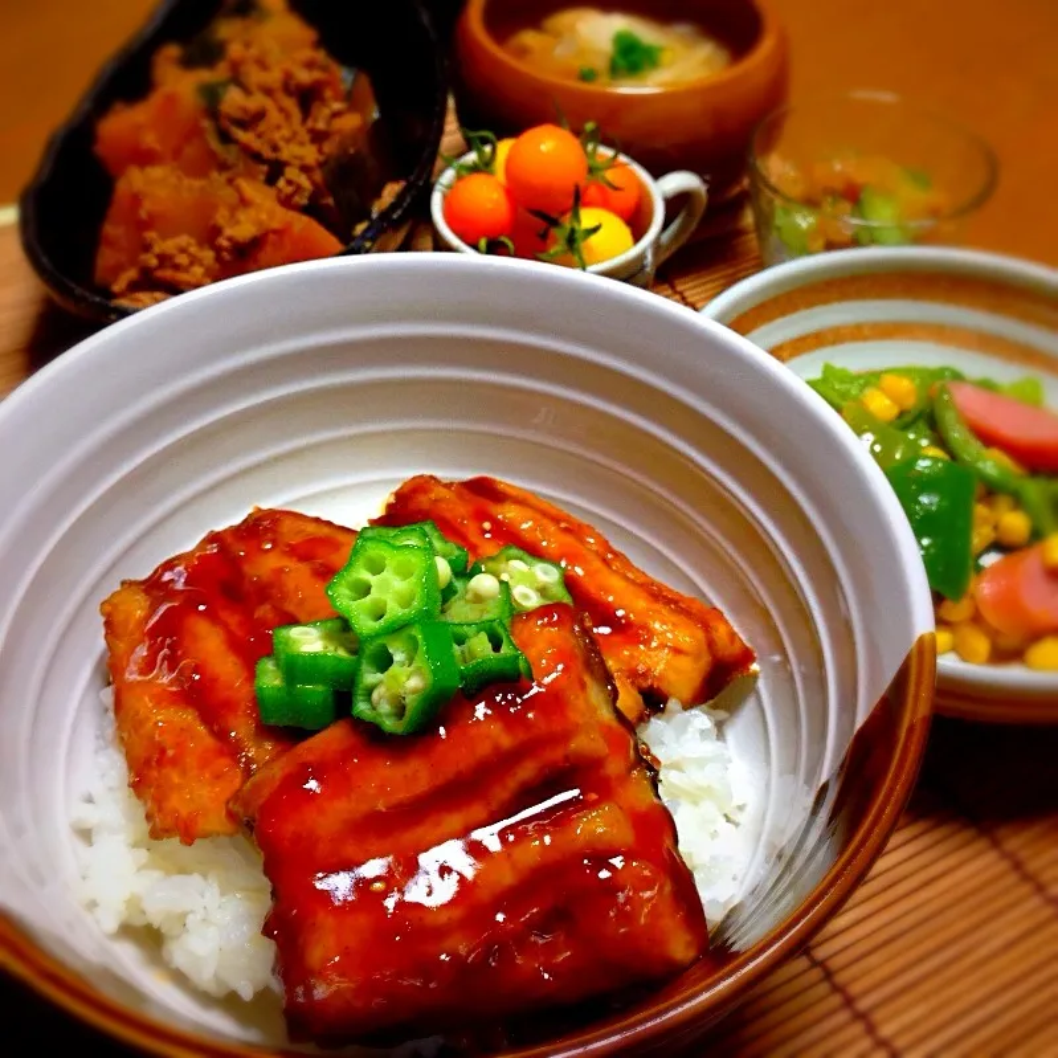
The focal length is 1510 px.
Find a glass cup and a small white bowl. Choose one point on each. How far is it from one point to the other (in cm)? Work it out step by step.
Glass cup: pixel (864, 176), depth ≈ 54.4 cm
Small white bowl: pixel (648, 241), depth ≈ 48.0 cm
Gap in the image plane ≈ 9.0 cm
Depth gap = 54.4 − 48.0 = 6.4 cm
Distance = √(gap in the image plane² + depth gap²) = √(9.0² + 6.4²) = 11.0 cm
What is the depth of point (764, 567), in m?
0.394
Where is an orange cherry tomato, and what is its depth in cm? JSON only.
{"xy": [546, 168], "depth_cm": 48.4}
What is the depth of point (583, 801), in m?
0.342
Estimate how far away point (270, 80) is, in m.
0.519
